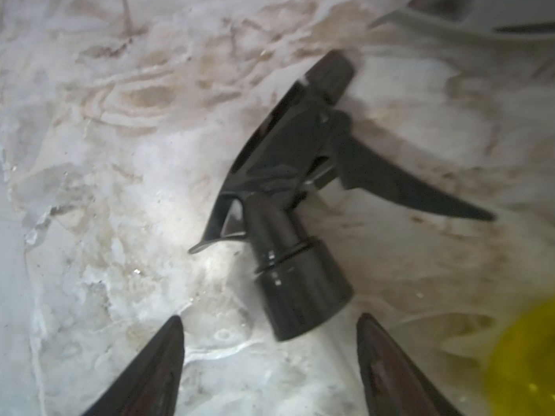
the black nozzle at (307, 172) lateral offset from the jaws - 1.3 cm right
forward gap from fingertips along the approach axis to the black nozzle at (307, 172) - 2.5 cm
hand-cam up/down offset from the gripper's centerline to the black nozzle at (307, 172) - 4.6 cm up
